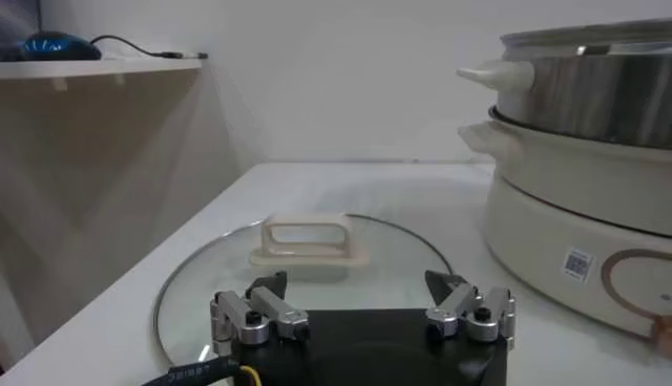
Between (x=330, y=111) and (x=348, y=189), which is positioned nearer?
(x=348, y=189)

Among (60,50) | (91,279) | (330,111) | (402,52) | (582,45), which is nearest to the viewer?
(582,45)

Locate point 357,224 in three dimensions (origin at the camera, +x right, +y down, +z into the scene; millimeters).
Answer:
(23, 36, 439)

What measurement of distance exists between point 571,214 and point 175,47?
0.71 metres

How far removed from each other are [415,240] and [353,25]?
422mm

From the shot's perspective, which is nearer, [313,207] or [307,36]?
[313,207]

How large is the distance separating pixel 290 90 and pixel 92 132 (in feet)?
1.50

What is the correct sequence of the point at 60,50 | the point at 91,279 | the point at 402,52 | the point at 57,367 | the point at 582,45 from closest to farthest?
the point at 582,45 → the point at 57,367 → the point at 60,50 → the point at 402,52 → the point at 91,279

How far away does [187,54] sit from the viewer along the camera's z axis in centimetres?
65.3

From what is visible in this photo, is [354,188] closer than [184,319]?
No

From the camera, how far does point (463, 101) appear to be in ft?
2.10

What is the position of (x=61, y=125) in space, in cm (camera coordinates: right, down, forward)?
(-61.3, -15.6, 75.3)

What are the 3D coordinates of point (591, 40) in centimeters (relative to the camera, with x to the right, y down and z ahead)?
(16.4, -10.1, 22.2)

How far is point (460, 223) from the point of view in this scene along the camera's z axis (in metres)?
0.45

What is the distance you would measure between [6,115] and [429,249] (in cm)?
94.6

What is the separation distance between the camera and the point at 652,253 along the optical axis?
0.750 feet

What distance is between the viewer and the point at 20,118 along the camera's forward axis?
75.6cm

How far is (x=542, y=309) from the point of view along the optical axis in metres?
0.29

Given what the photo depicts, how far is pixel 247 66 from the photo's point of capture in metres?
0.67

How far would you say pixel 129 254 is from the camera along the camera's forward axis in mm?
867

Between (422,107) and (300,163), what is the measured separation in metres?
0.27

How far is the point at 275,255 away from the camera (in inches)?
13.03

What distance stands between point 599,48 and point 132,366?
393mm
